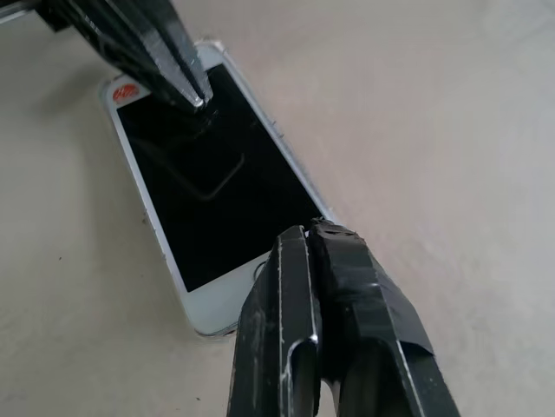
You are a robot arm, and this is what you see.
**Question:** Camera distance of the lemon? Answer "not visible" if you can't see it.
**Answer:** not visible

**Question:** Quick check: how far is the spot at (512, 351) from the red sticker near (127, 91)? Answer "not visible" if you can't see it.
**Answer:** ~7.2 in

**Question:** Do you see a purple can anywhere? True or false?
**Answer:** false

**Question:** Looking at this photo, what's the depth of the spot at (253, 301)?
**Answer:** It's about 2.6 in away.

